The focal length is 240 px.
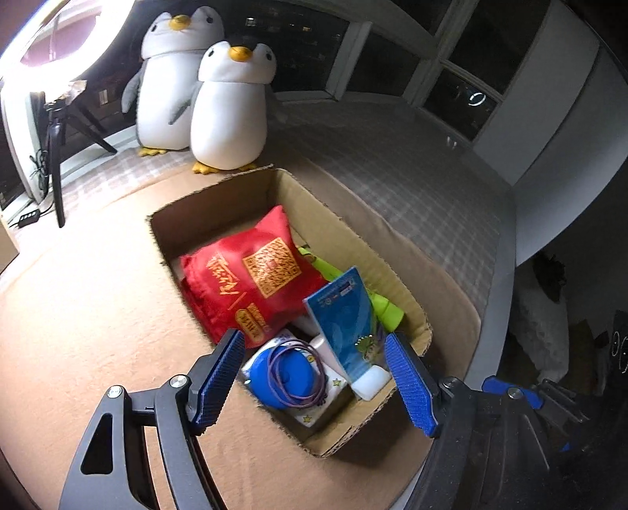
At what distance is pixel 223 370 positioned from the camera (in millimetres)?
83

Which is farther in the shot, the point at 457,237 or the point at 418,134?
the point at 418,134

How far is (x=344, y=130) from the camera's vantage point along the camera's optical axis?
1.795 feet

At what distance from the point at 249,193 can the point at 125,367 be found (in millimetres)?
241

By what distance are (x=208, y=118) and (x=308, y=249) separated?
22.4 cm

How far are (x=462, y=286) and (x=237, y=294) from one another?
0.35 meters

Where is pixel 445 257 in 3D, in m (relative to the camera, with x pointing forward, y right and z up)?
(0.375, 0.226, 0.016)

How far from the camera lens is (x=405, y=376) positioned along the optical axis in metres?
0.09

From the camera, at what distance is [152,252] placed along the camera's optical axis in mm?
238

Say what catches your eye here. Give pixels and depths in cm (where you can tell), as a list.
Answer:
- purple cord (309, 376)
- tan mat (90, 314)
- red bag (243, 274): 17.8 cm
- blue tube (345, 314): 19.3 cm
- blue round lid (286, 376): 16.5 cm
- cardboard box (345, 251): 25.8 cm

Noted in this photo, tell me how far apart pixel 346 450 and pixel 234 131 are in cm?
39.5

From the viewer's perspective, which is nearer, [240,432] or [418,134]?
[240,432]

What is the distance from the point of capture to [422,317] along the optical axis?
215mm

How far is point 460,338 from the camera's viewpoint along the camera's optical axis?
28.7cm

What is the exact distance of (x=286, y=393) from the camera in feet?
0.52

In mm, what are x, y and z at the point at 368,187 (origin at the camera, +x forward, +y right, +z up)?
(420, 98, 147)

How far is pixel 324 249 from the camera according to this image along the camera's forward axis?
0.914 feet

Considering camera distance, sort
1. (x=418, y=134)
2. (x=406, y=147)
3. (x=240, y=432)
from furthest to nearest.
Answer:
(x=418, y=134) > (x=406, y=147) > (x=240, y=432)
